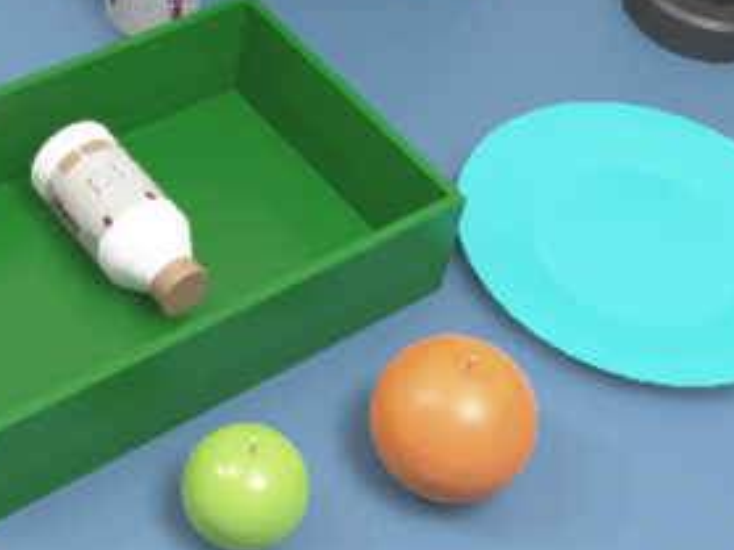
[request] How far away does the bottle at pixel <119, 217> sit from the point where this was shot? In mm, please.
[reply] Looking through the camera, the bottle at pixel <119, 217> is about 896 millimeters away.
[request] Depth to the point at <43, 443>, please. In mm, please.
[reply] In this image, the depth of the point at <43, 443> is roughly 800 millimeters.
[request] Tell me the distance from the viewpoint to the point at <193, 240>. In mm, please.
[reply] The point at <193, 240> has a depth from the camera of 960 millimeters.
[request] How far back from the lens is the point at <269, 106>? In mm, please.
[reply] Seen from the camera, the point at <269, 106> lies at a depth of 1025 millimeters.
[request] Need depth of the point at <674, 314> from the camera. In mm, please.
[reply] Seen from the camera, the point at <674, 314> lies at a depth of 982 millimeters.
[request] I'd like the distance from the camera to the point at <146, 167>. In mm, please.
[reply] From the lens, the point at <146, 167> is about 992 millimeters away.
